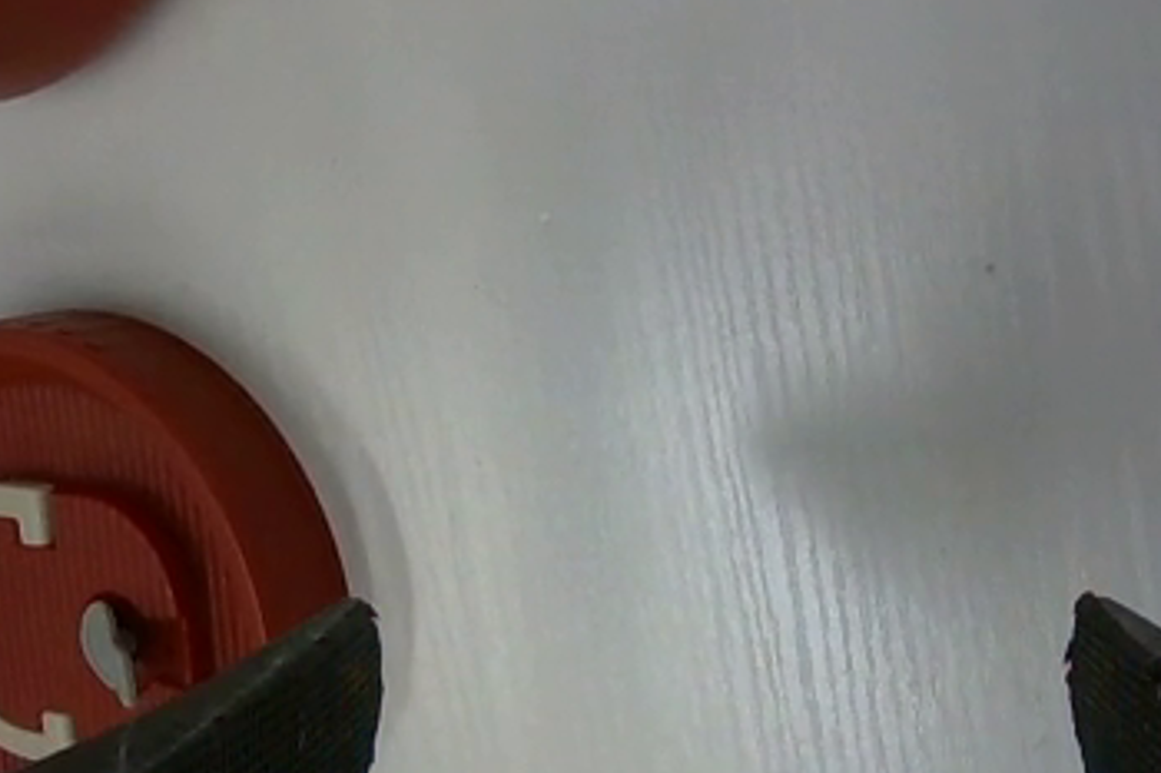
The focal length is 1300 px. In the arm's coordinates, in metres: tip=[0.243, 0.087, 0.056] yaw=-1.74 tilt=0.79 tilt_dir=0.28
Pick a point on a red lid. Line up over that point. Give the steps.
Red lid: at (81, 525)
Spot straight below the gripper: (849, 535)
Gap right in the picture: about -0.139 m
Gap up in the picture: about -0.006 m
Picture right, in the arm's axes = (cos(yaw), sin(yaw)) = (cos(-1.74), sin(-1.74)) = (-0.168, -0.986)
Picture up, in the arm's axes = (-sin(yaw), cos(yaw)) = (0.986, -0.168)
Move = gap right * picture right + gap up * picture up = -0.139 * (-0.168, -0.986) + (-0.006) * (0.986, -0.168) = (0.017, 0.138) m
Target = tip + move = (0.243, 0.087) + (0.017, 0.138) = (0.260, 0.225) m
Length of the move = sqrt(0.017^2 + 0.138^2) = 0.139 m
Lined up already (within 0.02 m)? 0.139 >= 0.02, so no
